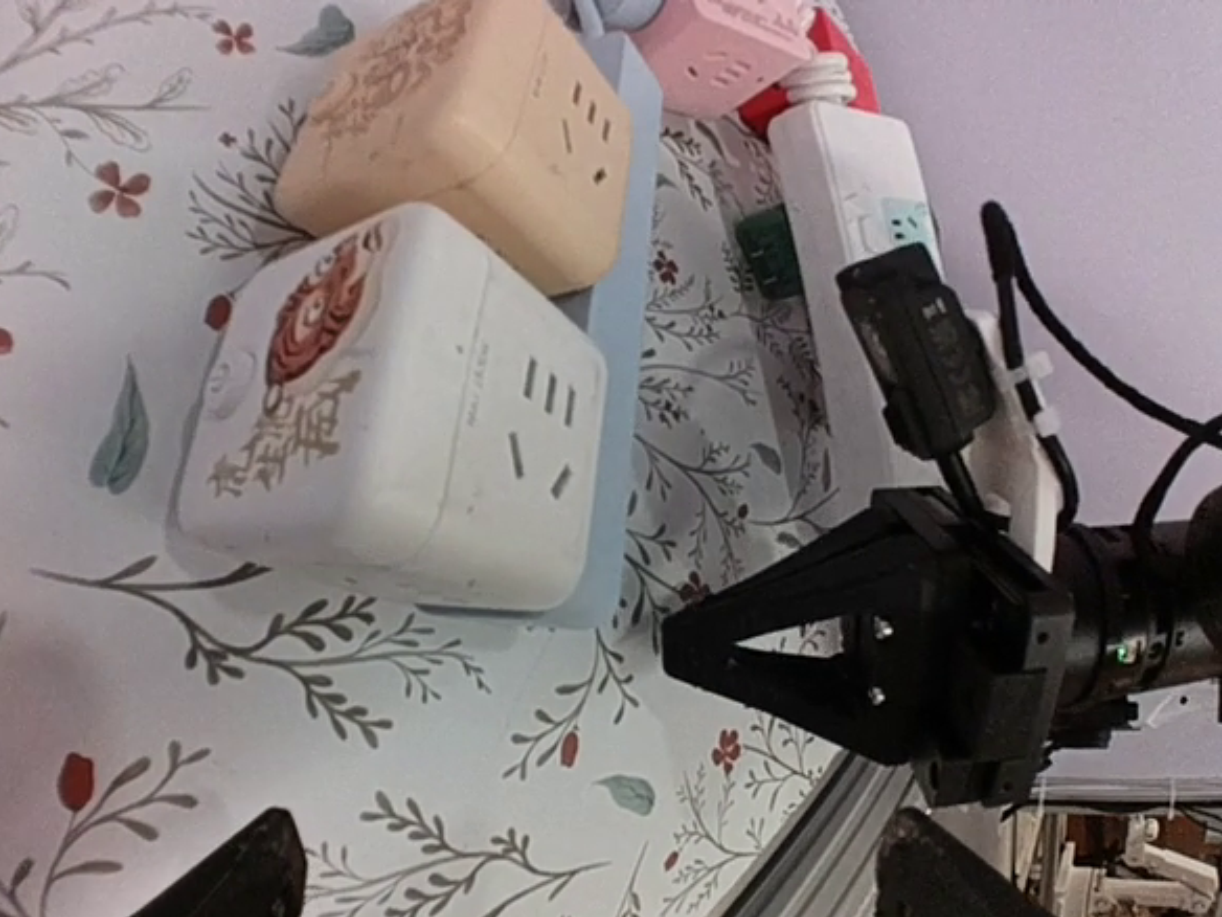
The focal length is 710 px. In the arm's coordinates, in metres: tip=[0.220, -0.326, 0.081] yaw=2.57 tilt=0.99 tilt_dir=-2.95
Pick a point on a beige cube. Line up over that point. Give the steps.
Beige cube: at (473, 109)
Spot straight below the gripper: (332, 771)
Error right in the picture ~ -0.017 m, after correcting for the viewing angle (in raw pixels, the point is right of the landing spot)
Error up in the picture ~ 0.120 m
Picture right, in the arm's axes = (cos(yaw), sin(yaw)) = (cos(2.57), sin(2.57)) = (-0.841, 0.541)
Picture up, in the arm's axes = (-sin(yaw), cos(yaw)) = (-0.541, -0.841)
Move = error right * picture right + error up * picture up = -0.017 * (-0.841, 0.541) + 0.120 * (-0.541, -0.841) = (-0.051, -0.110) m
New position = tip + move = (0.220, -0.326) + (-0.051, -0.110) = (0.169, -0.436) m
Distance to move = sqrt((-0.051)**2 + (-0.110)**2) = 0.121 m
Already lined up (within 0.02 m)? 0.121 >= 0.02, so no
